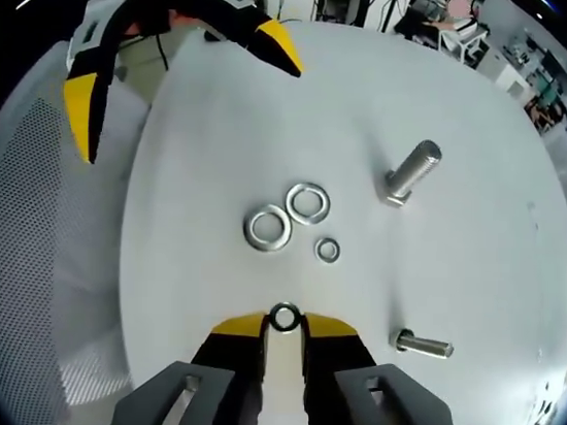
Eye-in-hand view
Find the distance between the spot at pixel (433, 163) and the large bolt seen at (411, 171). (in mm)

19 millimetres

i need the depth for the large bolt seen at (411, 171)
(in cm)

13.5 centimetres

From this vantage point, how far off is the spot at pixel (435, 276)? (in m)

0.150 metres

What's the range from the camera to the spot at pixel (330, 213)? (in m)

0.166 metres

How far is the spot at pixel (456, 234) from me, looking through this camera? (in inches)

6.5 inches

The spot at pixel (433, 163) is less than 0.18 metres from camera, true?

Yes

